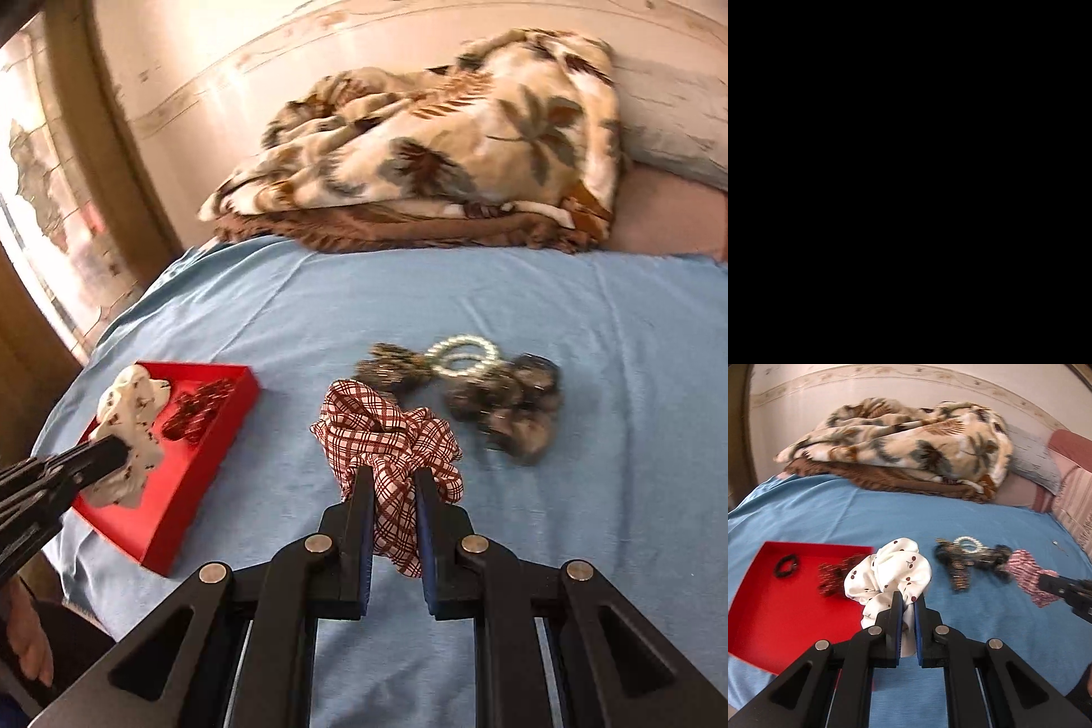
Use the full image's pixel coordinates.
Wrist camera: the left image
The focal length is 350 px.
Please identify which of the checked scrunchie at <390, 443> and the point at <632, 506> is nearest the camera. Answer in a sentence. It looks like the checked scrunchie at <390, 443> is nearer.
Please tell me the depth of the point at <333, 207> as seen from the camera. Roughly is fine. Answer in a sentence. Its depth is about 22 inches.
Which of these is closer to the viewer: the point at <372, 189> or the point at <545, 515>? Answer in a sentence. It looks like the point at <545, 515> is nearer.
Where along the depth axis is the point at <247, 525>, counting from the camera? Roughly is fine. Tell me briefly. 10 inches, roughly.
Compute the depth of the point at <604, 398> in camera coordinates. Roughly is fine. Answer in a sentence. The camera is 10 inches from the point at <604, 398>.
